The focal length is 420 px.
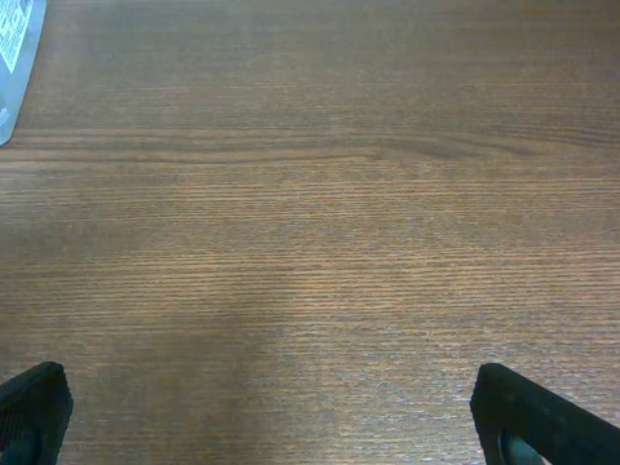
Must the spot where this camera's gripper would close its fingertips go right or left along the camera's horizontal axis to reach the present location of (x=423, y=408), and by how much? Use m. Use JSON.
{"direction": "right", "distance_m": 0.058}

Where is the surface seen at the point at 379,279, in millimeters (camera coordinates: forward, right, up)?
(216, 34, -24)

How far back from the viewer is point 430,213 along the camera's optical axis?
241mm

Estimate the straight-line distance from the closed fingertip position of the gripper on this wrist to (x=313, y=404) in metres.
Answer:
0.10

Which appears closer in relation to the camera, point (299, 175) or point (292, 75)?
point (299, 175)

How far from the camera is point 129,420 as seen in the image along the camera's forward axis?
6.62 inches

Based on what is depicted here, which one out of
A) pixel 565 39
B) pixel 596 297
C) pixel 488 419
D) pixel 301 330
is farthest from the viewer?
pixel 565 39

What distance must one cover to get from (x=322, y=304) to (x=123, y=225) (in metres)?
0.11

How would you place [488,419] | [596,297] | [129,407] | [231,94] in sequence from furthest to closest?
[231,94] > [596,297] > [129,407] > [488,419]

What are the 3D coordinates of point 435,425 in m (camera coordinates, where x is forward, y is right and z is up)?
(0.182, 0.053, -0.081)

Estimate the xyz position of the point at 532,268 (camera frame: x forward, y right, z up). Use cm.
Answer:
(22.9, 11.5, -1.8)

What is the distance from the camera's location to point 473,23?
1.141ft

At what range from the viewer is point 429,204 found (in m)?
0.24

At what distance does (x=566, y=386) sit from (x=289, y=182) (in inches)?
6.51

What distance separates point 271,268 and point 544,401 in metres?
0.15

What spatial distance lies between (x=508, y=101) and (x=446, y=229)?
0.12 meters

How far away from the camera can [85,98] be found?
265 millimetres

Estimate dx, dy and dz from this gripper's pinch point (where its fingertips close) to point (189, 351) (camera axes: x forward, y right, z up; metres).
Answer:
(0.092, -0.045, -0.020)

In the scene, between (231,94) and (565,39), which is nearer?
(231,94)

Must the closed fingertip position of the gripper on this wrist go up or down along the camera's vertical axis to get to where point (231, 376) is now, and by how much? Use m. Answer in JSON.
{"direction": "down", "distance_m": 0.029}

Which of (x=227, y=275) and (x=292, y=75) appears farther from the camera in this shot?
(x=292, y=75)

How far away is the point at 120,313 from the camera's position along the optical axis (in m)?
0.19

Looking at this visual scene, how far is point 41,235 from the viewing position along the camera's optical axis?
209mm

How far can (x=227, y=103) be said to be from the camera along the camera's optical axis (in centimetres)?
27.4

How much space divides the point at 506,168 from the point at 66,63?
30.4cm

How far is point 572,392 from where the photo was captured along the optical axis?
0.644ft

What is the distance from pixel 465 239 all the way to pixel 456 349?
62mm
